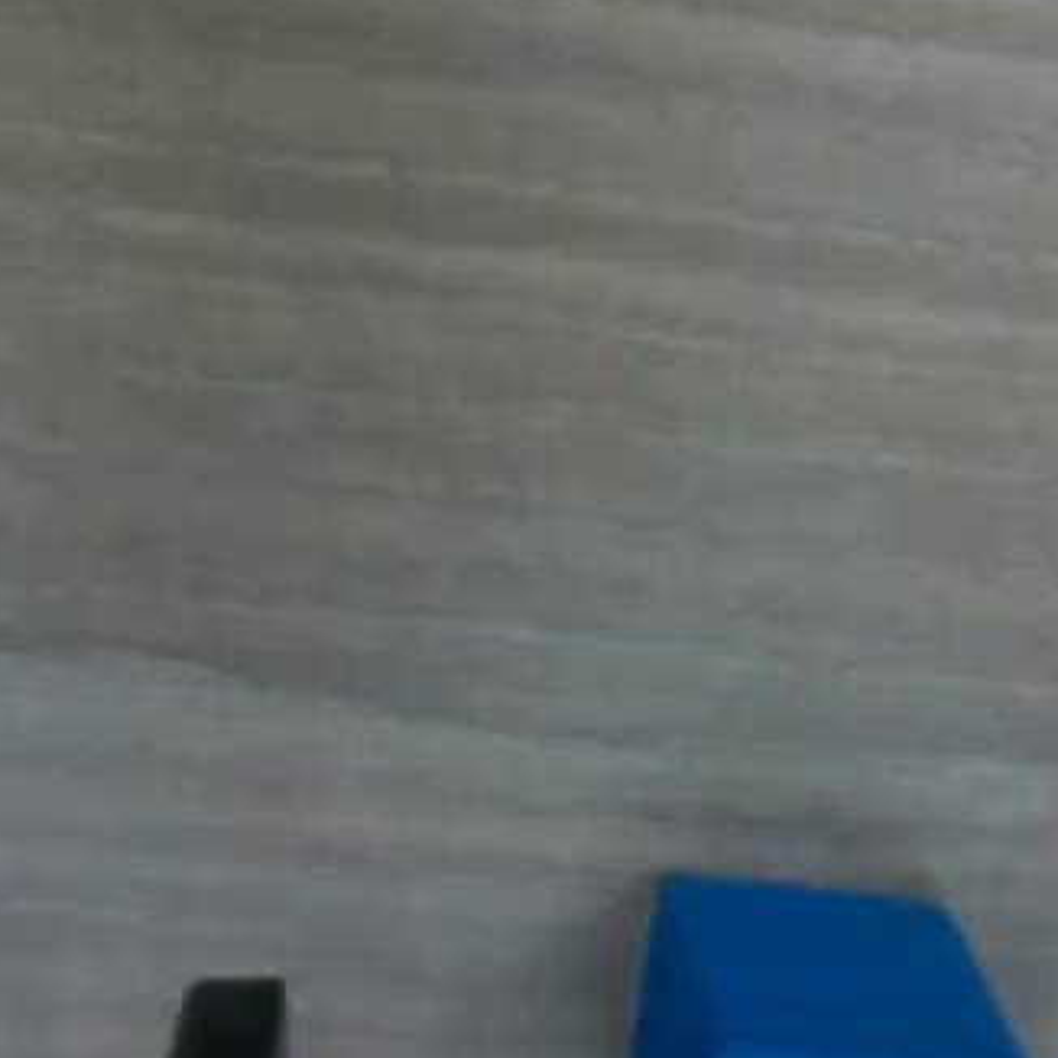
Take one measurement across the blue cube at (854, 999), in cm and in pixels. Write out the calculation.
Real span ~ 2.9 cm
Endpoints: (640, 999), (994, 999)
Span in the image = 994 - 640 = 354 px
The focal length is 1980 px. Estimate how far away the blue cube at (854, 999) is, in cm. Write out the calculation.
Depth = focal length * real span / span in the image = 1980 * 2.9 / 354 = 16.2 cm
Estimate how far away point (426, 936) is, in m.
0.175
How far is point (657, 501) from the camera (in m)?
0.166
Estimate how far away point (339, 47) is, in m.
0.155
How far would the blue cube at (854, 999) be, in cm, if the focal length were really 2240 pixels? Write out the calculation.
Depth = focal length * real span / span in the image = 2240 * 2.9 / 354 = 18.4 cm
